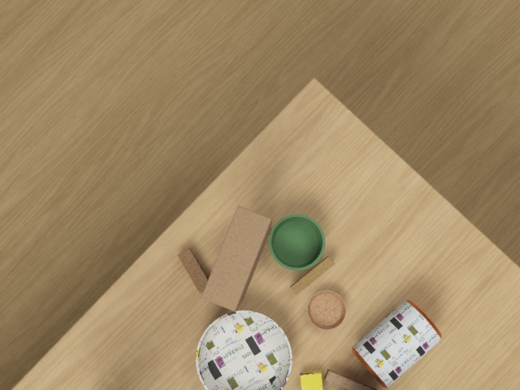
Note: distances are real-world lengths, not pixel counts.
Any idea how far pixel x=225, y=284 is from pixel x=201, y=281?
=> 21.9 centimetres.
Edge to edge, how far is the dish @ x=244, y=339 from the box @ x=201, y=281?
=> 4.6 centimetres.
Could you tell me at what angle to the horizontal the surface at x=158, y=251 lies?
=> 0 deg.
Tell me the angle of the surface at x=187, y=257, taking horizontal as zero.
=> 1 deg.
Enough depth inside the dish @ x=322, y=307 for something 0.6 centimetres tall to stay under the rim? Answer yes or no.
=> Yes.
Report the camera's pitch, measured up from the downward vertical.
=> 6 deg.
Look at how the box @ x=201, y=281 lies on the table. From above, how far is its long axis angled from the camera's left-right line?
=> 59 deg.
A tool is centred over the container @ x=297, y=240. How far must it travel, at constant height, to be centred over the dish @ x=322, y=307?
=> 10.8 centimetres.
